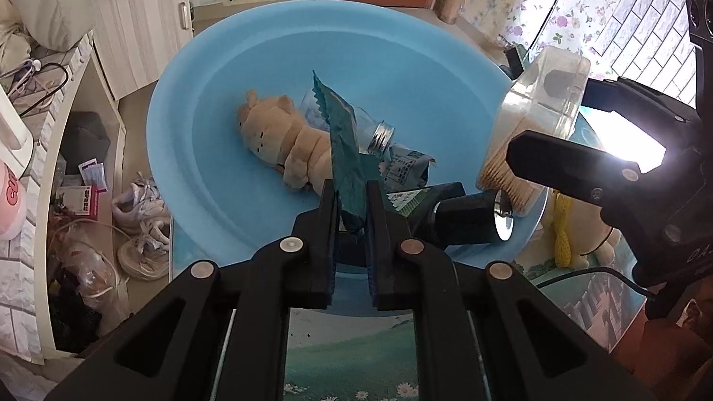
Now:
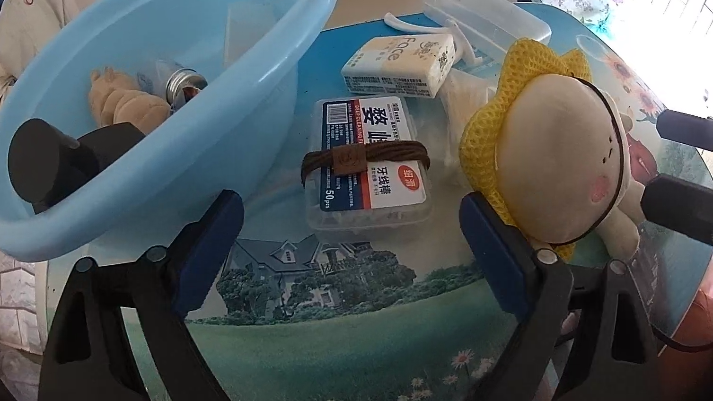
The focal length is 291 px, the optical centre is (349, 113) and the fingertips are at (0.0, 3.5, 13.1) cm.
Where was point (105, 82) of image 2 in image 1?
[281, 110]
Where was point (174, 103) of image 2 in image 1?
[395, 161]
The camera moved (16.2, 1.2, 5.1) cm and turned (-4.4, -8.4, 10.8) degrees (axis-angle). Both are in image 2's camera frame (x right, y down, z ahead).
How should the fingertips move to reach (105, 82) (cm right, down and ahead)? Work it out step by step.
Same point in image 1: (281, 110)
Lens distortion: too large to triangulate
Depth by eye: about 15.7 cm
Right of the camera: about -18.0 cm
Down from the camera: about -2.3 cm
Offset = (right, down, depth) - fingertips = (-18.0, -2.3, 15.7) - (0.0, 3.5, 13.1) = (-18.0, -5.8, 2.6) cm
If I closed now, would that point be between the fingertips? no
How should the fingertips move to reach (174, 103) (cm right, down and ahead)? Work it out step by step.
Same point in image 1: (395, 161)
Lens distortion: too large to triangulate
Depth by eye: about 15.5 cm
Right of the camera: about -10.7 cm
Down from the camera: about -0.6 cm
Offset = (right, down, depth) - fingertips = (-10.7, -0.6, 15.5) - (0.0, 3.5, 13.1) = (-10.7, -4.1, 2.4) cm
If I closed now, would that point be between the fingertips? no
